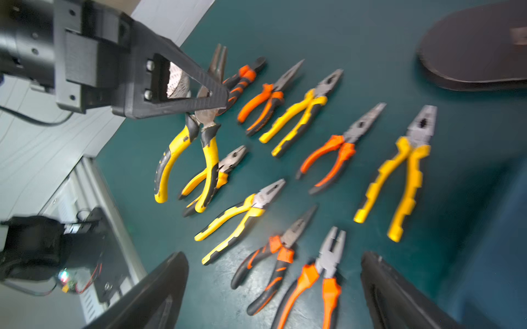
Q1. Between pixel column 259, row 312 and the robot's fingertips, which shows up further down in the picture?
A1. pixel column 259, row 312

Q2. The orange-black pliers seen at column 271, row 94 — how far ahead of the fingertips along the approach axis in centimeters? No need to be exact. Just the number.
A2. 32

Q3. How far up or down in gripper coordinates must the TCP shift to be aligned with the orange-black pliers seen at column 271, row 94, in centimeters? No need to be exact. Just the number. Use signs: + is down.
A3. -4

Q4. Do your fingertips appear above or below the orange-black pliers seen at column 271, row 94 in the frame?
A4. below

